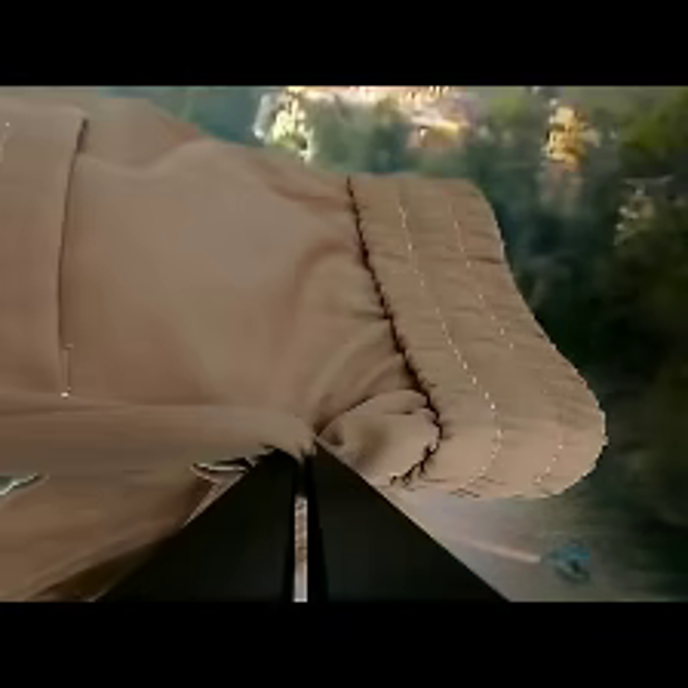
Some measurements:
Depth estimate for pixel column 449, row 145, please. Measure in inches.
It's roughly 13.2 in from the lens.
